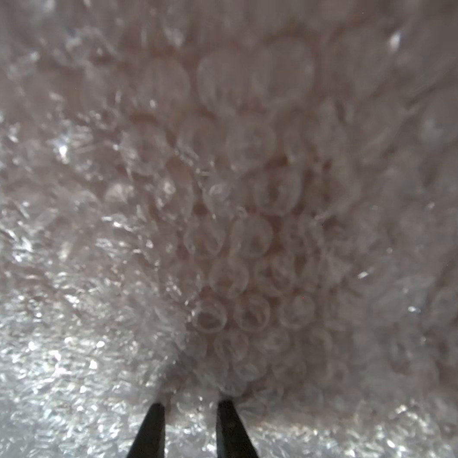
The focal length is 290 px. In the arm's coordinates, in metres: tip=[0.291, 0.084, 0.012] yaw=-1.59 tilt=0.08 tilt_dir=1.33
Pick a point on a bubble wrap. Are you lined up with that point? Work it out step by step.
Bubble wrap: pixel (119, 204)
Going straight down, the gripper lands at: (196, 421)
Gap right in the picture: about -0.018 m
Gap up in the picture: about 0.067 m
Picture right, in the arm's axes = (cos(yaw), sin(yaw)) = (cos(-1.59), sin(-1.59)) = (-0.019, -1.000)
Picture up, in the arm's axes = (-sin(yaw), cos(yaw)) = (1.000, -0.019)
Move = gap right * picture right + gap up * picture up = -0.018 * (-0.019, -1.000) + 0.067 * (1.000, -0.019) = (0.067, 0.017) m
New position = tip + move = (0.291, 0.084) + (0.067, 0.017) = (0.358, 0.101) m
Length of the move = sqrt(0.067^2 + 0.017^2) = 0.069 m
Lined up (within 0.02 m)? 0.069 >= 0.02, so no
